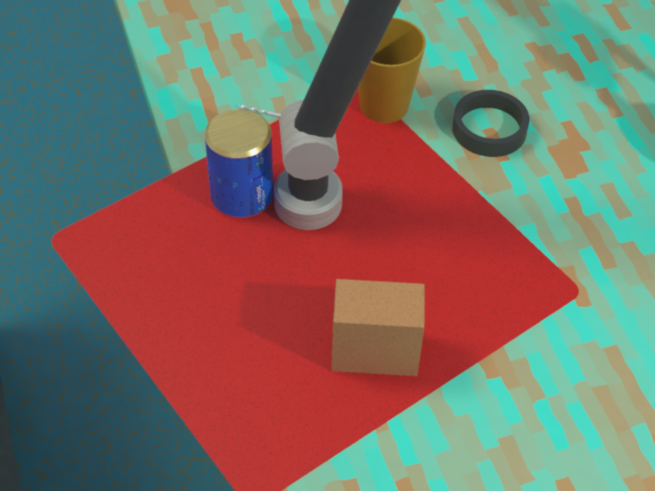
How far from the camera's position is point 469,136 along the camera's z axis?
141.8 centimetres

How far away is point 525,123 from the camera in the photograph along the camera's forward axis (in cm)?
143.3

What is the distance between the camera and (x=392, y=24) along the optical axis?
4.686 feet

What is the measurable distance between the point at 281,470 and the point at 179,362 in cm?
16.6

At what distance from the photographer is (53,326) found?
217.6 centimetres

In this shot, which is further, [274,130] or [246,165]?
[274,130]

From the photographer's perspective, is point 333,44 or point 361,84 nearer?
point 333,44

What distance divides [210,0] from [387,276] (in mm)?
518

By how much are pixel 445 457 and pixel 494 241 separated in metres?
0.285

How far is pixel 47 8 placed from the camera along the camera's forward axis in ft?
8.934

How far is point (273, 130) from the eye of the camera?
1452mm

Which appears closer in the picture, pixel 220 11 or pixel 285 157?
pixel 285 157

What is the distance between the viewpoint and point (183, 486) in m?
1.980

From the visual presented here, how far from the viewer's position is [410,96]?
1.446 m

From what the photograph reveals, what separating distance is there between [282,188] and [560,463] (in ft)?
1.433

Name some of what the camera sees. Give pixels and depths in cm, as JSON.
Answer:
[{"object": "box", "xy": [377, 326], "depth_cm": 116.7}, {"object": "cup", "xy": [392, 81], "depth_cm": 139.3}]

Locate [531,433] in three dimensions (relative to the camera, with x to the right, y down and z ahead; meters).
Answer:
(0.208, 0.191, 1.196)

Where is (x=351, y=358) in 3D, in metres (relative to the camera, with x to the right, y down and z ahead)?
(0.025, 0.116, 1.214)
